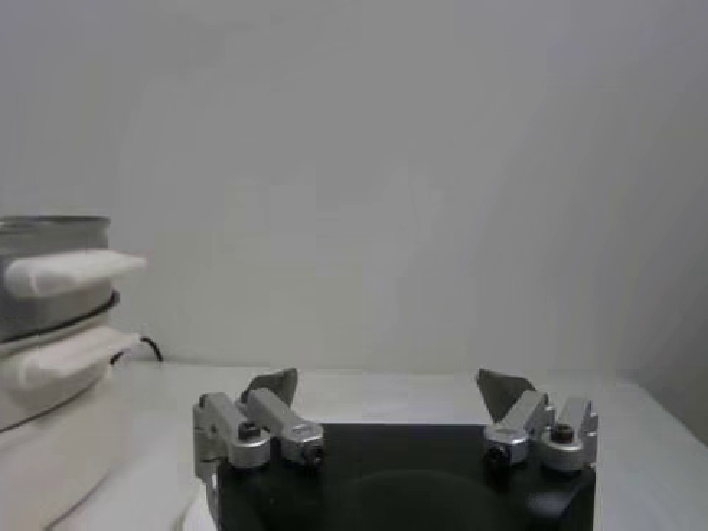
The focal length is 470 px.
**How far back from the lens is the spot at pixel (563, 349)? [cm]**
Around 62.9 cm.

